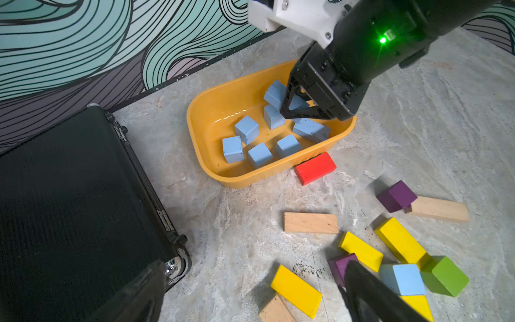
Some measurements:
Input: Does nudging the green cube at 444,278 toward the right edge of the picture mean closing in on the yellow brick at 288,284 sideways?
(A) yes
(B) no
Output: (B) no
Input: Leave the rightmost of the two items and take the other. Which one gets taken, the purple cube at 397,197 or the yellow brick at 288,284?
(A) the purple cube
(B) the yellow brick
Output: (B) the yellow brick
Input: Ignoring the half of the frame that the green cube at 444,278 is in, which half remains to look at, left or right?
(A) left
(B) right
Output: (A) left
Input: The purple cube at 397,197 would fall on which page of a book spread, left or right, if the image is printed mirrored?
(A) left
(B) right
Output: (A) left
